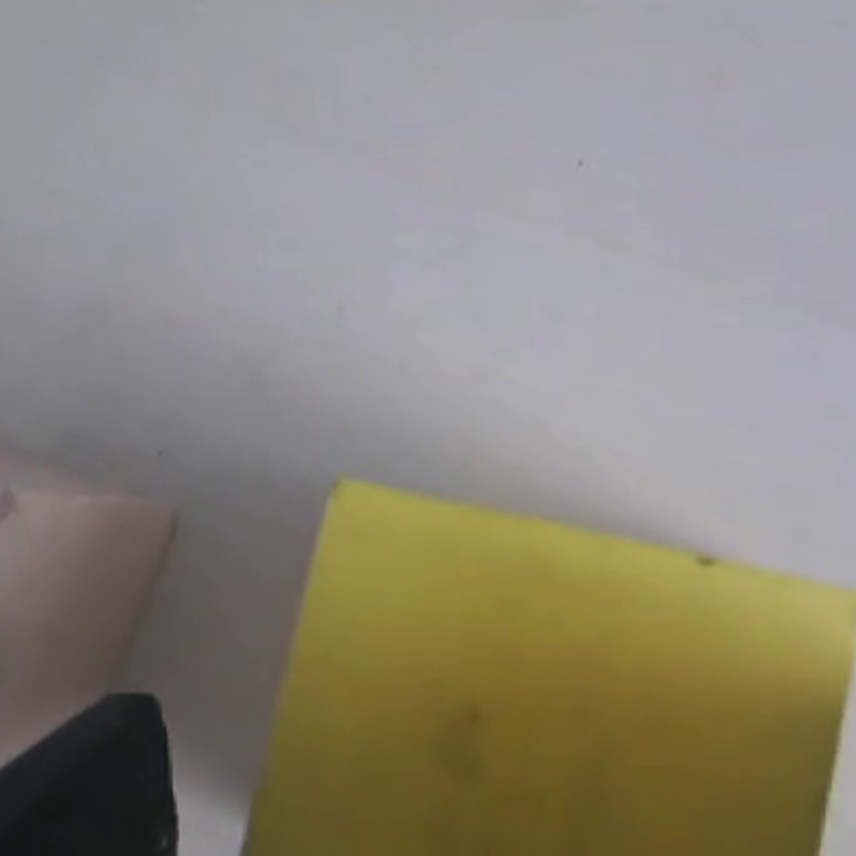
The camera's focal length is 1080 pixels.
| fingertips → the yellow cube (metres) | 0.007 |
